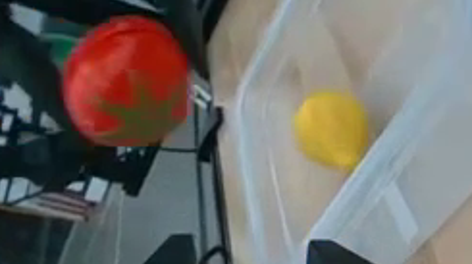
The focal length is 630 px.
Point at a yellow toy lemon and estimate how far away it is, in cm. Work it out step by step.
Position in the image: (330, 118)
Edge pixels: (316, 160), (349, 95)
Span in pixels = √((349 - 316)² + (160 - 95)²) = 73 px
Real span ≈ 4.3 cm
Distance from the camera = focal length × real span / span in pixels = 630 × 4.3 / 73 = 37.1 cm
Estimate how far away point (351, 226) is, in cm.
26.8
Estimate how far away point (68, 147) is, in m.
0.907
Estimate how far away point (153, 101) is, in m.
0.249
